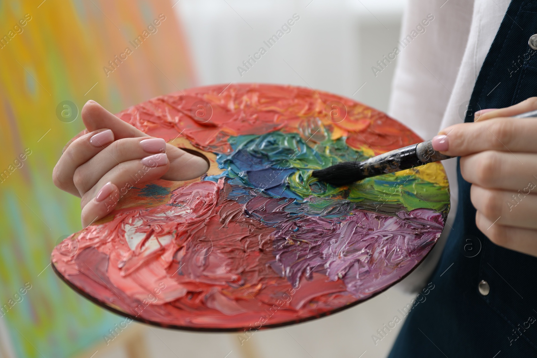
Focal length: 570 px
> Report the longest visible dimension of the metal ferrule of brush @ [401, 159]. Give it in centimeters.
6.4 cm.
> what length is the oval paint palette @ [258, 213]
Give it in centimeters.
27.2 cm.
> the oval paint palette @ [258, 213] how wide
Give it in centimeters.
16.5 cm.
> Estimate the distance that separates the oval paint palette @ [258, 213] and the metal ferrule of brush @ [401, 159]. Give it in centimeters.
10.8 cm.
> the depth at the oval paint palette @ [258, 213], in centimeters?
40.1 cm.
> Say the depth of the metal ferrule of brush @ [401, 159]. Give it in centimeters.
40.7 cm.
